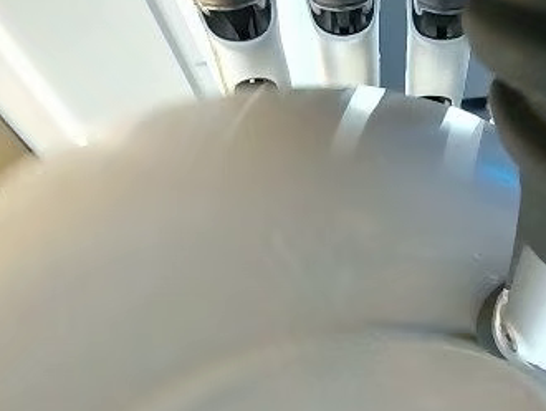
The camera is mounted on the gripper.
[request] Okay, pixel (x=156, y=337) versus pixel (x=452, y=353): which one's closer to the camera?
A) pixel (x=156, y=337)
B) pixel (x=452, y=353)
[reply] B) pixel (x=452, y=353)
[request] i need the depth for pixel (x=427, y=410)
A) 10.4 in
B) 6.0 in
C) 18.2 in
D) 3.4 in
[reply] B) 6.0 in
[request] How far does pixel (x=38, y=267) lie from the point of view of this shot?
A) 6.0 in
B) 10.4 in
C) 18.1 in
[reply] A) 6.0 in
